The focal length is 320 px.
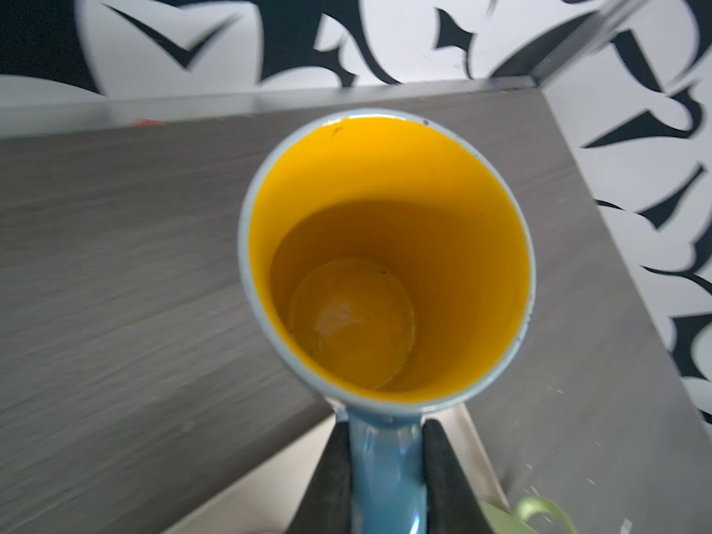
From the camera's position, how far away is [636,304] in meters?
0.487

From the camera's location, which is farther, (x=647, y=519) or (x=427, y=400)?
(x=647, y=519)

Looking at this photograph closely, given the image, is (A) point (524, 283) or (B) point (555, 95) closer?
(A) point (524, 283)

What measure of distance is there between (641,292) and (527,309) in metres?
0.676

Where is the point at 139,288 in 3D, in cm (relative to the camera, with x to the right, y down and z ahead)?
(-15.0, 1.4, 24.1)

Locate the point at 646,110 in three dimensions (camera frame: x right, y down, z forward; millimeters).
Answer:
(469, -236, 468)

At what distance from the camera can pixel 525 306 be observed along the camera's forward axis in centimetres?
8.7

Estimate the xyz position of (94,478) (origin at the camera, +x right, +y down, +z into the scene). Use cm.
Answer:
(-15.3, 11.7, 20.9)

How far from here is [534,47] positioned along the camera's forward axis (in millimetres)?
484

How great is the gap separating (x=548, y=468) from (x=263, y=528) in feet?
0.977

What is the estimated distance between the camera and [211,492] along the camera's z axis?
0.227m

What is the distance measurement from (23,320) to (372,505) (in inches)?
9.95

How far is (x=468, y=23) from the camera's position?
372 millimetres

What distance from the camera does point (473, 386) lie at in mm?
76

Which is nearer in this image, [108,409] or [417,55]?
[108,409]

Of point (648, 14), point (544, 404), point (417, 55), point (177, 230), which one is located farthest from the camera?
point (648, 14)

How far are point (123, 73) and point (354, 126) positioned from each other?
26.3cm

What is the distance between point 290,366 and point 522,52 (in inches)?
23.66

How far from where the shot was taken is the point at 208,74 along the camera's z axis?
29.6 cm

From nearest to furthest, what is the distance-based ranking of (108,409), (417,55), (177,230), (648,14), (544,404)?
(108,409)
(177,230)
(544,404)
(417,55)
(648,14)

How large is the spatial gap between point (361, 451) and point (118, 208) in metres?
0.257

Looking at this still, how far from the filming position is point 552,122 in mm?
522

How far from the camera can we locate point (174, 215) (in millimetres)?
261
